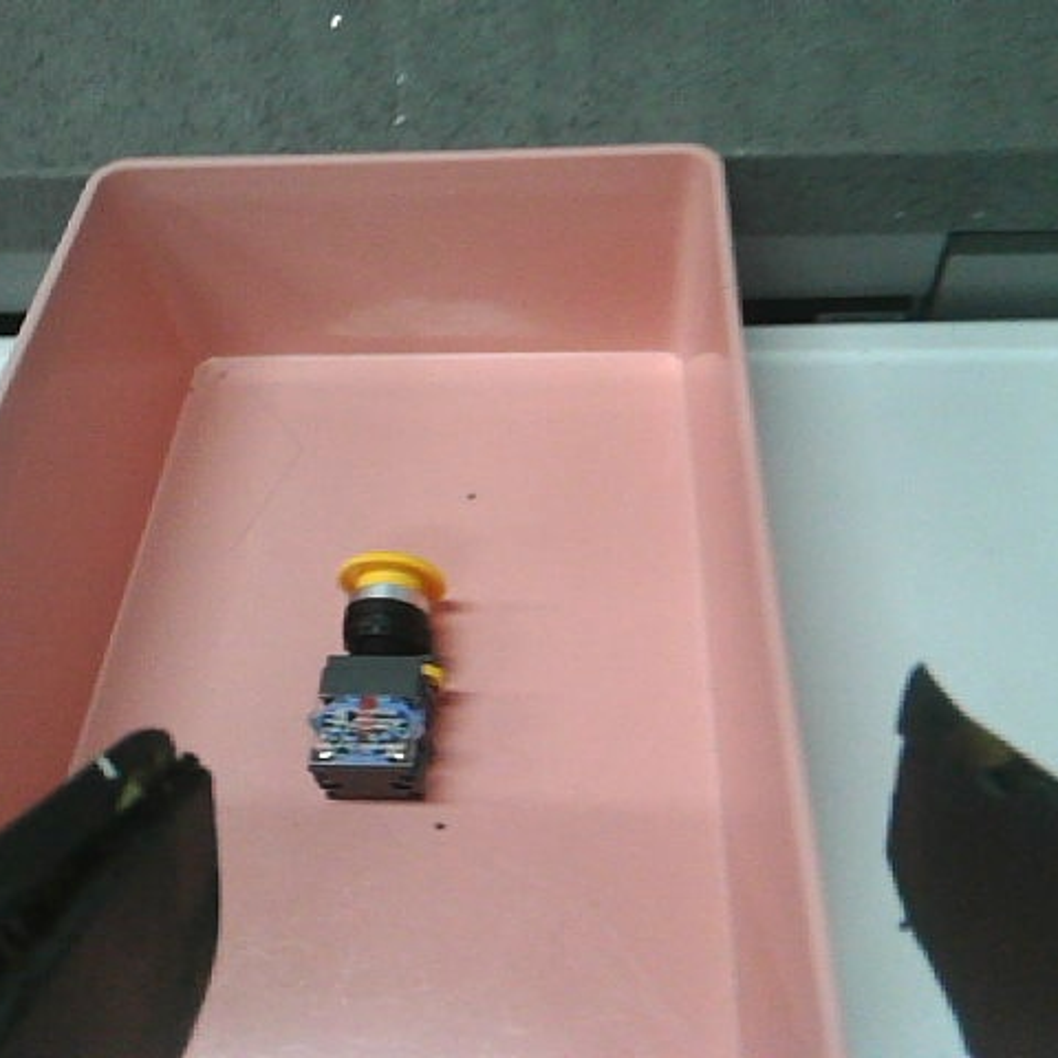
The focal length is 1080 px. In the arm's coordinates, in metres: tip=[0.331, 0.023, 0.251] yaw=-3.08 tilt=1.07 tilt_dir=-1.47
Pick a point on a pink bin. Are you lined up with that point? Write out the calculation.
Pink bin: at (292, 364)
Spot straight below the gripper: below the picture
Offset right in the picture ≈ -0.123 m
Offset up in the picture ≈ 0.310 m
Picture right, in the arm's axes = (cos(yaw), sin(yaw)) = (cos(-3.08), sin(-3.08)) = (-0.998, -0.062)
Picture up, in the arm's axes = (-sin(yaw), cos(yaw)) = (0.062, -0.998)
Move = offset right × picture right + offset up × picture up = -0.123 × (-0.998, -0.062) + 0.310 × (0.062, -0.998) = (0.142, -0.302) m
New position = tip + move = (0.331, 0.023) + (0.142, -0.302) = (0.473, -0.279) m
Distance to move = √(0.142² + (-0.302)²) = 0.334 m
Lined up (within 0.02 m)? 0.334 ≥ 0.02, so no
